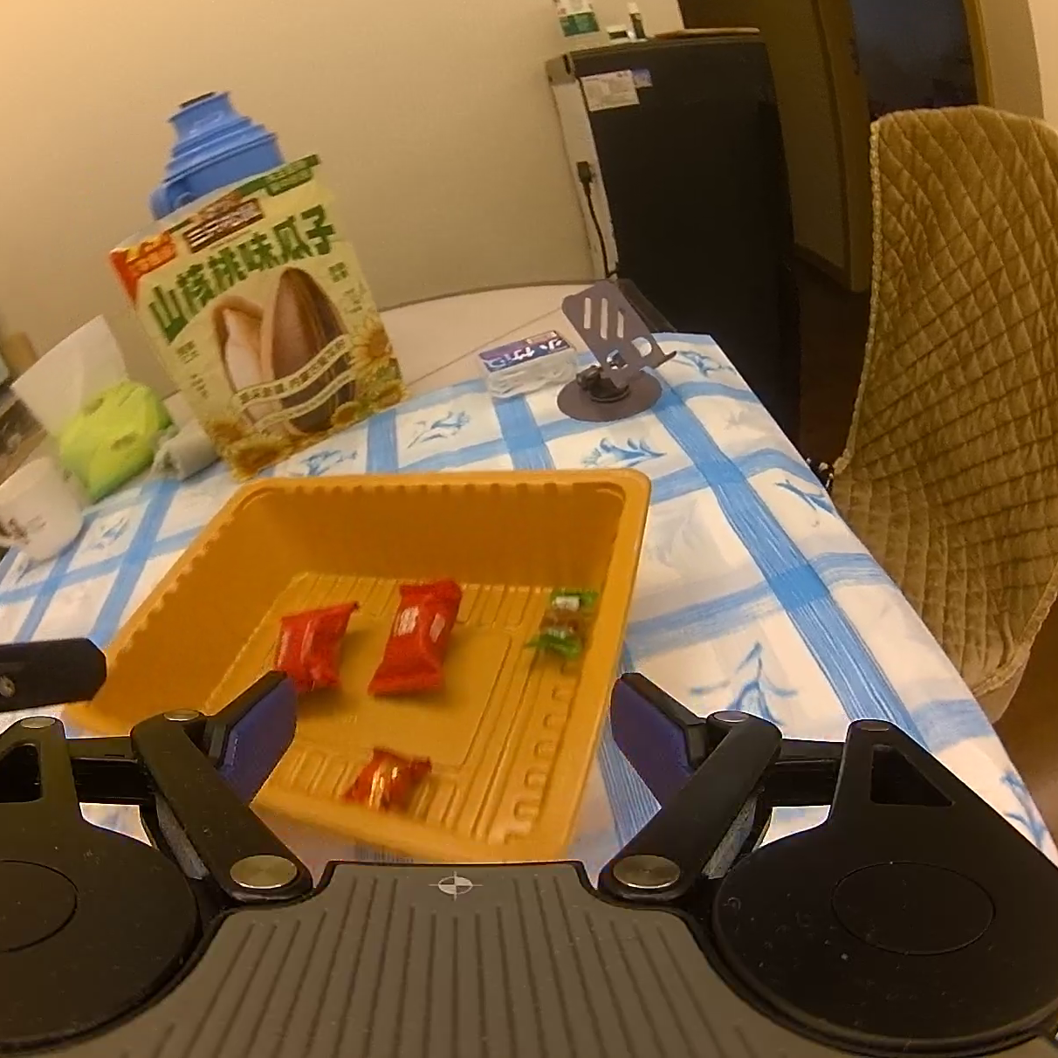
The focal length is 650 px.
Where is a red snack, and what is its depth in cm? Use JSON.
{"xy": [423, 622], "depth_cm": 33.5}
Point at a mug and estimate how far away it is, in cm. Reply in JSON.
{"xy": [36, 511], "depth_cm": 55.7}
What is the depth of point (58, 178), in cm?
99.1
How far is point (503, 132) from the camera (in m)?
1.016
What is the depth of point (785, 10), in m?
1.663
